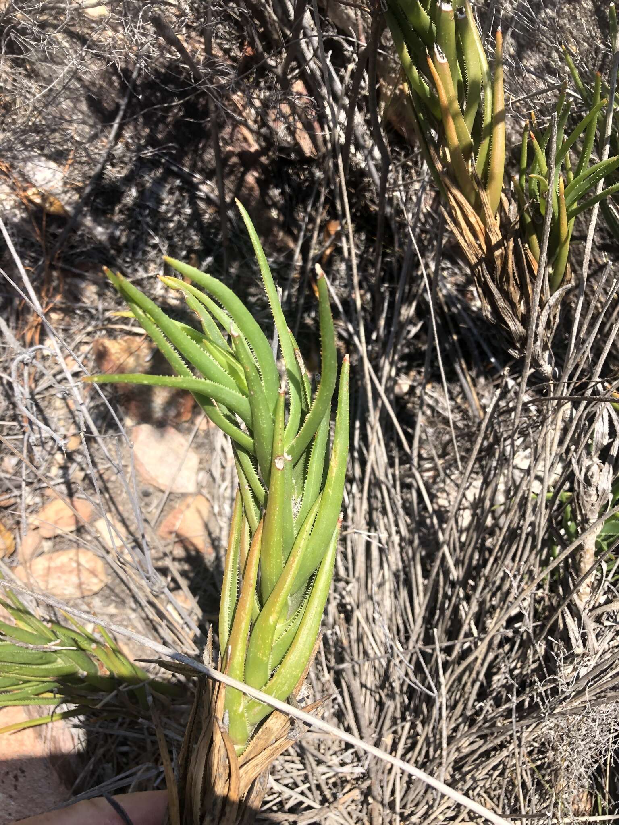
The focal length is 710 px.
**Question:** What's the distance from my viewpoint to point (526, 567) in millimeters? Answer in JSON.
**Answer:** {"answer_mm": 589}

**Question:** What distance separates point (271, 660) from the camera in millimeters? Answer in JSON.
**Answer:** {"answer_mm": 451}

**Question:** need distance the green leaf with reddish edge near (281, 331) to the aloe rosette near (265, 472)
Report lengths in millimeters. Answer in JSON.
**Answer:** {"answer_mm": 89}

**Question:** What's the depth to the aloe rosette near (265, 472) in millimeters? Answer in JSON.
**Answer:** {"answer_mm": 437}

**Question:** How far does the camera sit from the green leaf with reddish edge near (281, 331) in millimeters? Answer in JSON.
**Answer:** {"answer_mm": 444}

**Question:** Tell me the distance between the camera and point (460, 29). Report lengths in millimeters. Answer in JSON.
**Answer:** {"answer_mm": 475}

**Question:** Please report the distance between the lens and point (471, 95). Report lengths in millimeters. Answer in JSON.
**Answer:** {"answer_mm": 489}

